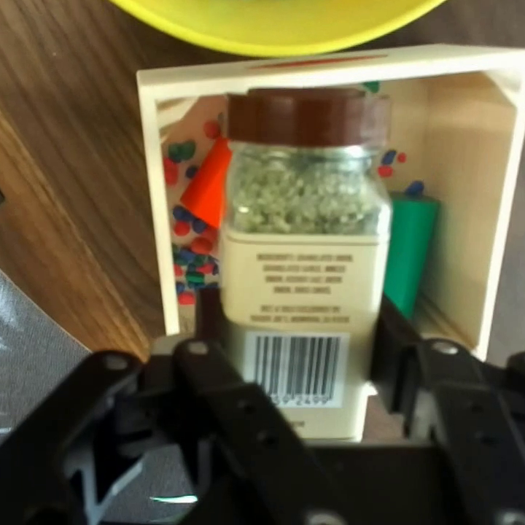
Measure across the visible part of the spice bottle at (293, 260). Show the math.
Real size ≈ 4.2 cm
Opposite edges: (221, 257), (384, 266)
Apparent size = √((384 − 221)² + (266 − 257)²) = 163 px
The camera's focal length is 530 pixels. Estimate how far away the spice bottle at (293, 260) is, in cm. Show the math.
Distance = focal length × real size / apparent size = 530 × 4.2 / 163 = 13.7 cm
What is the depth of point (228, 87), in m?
0.167
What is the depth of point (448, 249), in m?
0.235
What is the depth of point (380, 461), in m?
0.092
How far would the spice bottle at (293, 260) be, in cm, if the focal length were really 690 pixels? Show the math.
Distance = focal length × real size / apparent size = 690 × 4.2 / 163 = 17.8 cm
